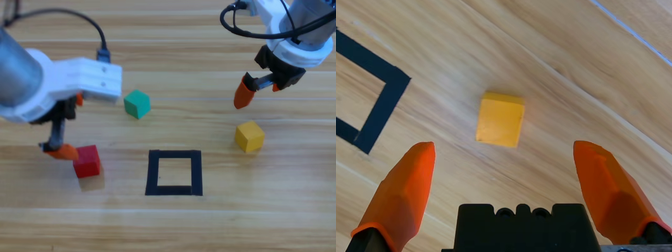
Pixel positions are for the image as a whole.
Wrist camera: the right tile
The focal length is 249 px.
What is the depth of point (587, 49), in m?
0.234
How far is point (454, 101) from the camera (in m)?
0.254
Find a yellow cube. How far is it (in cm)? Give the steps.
Location: (500, 119)
Opposite edges: (478, 115), (521, 123)
Apparent span = √((521 − 478)² + (123 − 115)²) = 44 px
Actual span ≈ 3.8 cm
Depth = focal length × actual span / apparent span = 249 × 3.8 / 44 = 21.5 cm
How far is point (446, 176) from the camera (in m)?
0.281
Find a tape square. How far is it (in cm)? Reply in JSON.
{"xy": [364, 51], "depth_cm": 24.2}
